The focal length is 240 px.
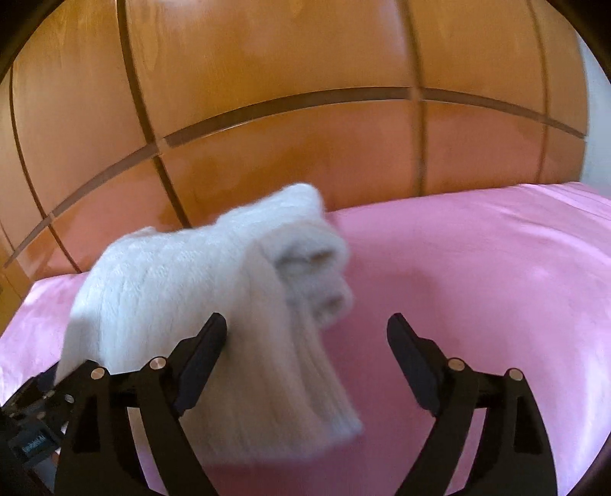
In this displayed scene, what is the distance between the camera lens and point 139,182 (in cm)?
31.0

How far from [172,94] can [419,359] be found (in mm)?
386

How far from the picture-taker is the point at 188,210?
1.141 feet

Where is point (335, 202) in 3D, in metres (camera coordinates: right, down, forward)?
(0.050, -0.086, 0.373)

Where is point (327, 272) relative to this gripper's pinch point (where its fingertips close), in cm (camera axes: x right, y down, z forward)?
(1.5, -2.4, 4.0)

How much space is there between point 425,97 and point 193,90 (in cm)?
34.1

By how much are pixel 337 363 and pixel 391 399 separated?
0.160ft

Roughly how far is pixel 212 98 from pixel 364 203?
290 millimetres

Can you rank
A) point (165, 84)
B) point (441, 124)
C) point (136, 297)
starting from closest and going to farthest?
point (136, 297) < point (165, 84) < point (441, 124)

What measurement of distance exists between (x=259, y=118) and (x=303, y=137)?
6.8 cm

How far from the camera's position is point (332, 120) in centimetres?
29.3

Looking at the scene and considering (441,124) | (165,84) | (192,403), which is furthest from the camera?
(441,124)

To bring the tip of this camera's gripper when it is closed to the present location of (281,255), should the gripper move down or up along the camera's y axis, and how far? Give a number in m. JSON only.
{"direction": "up", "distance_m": 0.037}

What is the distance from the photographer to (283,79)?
24.9cm

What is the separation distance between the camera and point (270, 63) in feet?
0.762

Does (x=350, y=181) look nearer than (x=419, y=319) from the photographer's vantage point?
No

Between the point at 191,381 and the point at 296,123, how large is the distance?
31.9 cm

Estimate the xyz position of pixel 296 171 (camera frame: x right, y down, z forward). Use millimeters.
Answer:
(-12, -125, 335)

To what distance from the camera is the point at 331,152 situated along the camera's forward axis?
0.323 metres

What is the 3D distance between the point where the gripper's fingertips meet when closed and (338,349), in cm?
5.9

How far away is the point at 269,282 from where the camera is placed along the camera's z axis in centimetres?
15.7

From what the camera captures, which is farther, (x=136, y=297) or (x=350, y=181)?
(x=350, y=181)

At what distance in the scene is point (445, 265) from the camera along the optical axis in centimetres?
21.2

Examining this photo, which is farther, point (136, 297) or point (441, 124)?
point (441, 124)

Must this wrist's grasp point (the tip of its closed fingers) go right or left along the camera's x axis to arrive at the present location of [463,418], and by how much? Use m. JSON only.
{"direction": "right", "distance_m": 0.044}

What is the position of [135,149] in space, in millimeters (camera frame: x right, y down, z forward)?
(-268, -167, 275)

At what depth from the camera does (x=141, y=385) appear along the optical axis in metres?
0.056
